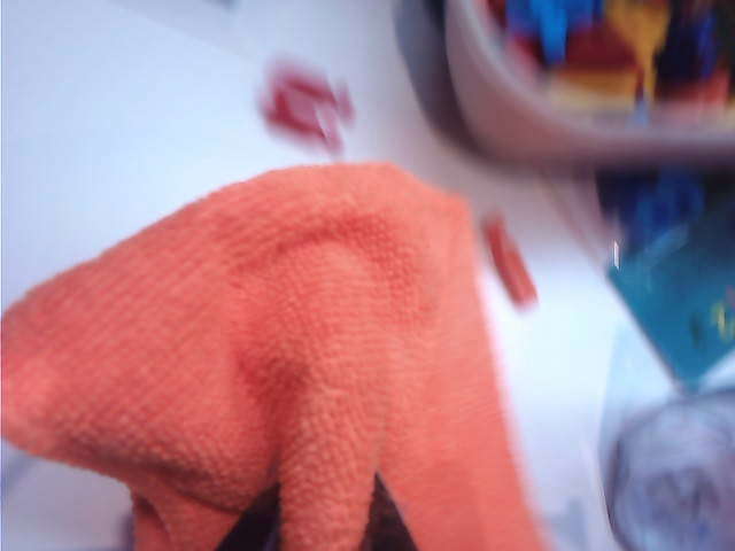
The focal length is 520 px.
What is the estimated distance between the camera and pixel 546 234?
19.9 cm

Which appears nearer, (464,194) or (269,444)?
(269,444)

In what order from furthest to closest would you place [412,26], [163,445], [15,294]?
[412,26]
[15,294]
[163,445]

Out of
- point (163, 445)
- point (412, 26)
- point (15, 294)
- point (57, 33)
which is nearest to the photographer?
point (163, 445)

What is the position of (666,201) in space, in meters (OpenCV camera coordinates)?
(0.111, -0.028, 0.200)

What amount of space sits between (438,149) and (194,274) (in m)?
0.131

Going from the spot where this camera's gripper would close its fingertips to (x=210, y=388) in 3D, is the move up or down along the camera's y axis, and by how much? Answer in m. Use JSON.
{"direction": "up", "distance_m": 0.018}

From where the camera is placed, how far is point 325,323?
90 millimetres

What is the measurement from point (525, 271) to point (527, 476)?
0.070 m

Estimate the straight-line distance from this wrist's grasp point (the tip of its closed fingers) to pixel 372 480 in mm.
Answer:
15

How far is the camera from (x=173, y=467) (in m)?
0.086

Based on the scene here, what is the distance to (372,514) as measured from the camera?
0.084 meters

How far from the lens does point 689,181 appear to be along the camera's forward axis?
0.199 m

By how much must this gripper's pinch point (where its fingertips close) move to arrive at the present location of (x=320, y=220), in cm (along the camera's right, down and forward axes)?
(-0.1, -4.7, 0.1)

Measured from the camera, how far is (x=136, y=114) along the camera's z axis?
7.02 inches

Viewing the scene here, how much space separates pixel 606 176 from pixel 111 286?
0.610 ft

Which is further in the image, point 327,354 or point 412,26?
point 412,26

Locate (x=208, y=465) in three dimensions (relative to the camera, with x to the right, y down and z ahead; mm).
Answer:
(-27, 32, 86)

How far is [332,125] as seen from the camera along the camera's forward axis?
19.3cm

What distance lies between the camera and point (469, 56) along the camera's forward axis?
15.8cm

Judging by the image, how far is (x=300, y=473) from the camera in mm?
82

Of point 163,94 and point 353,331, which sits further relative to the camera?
point 163,94

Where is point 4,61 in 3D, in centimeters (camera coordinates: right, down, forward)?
(-12.3, -7.1, 17.3)

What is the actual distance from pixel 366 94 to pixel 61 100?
4.11 inches

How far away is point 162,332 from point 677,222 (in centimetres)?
19.1

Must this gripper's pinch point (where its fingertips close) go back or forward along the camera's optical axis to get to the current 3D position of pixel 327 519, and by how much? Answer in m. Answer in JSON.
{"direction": "back", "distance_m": 0.018}

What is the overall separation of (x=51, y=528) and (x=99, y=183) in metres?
0.104
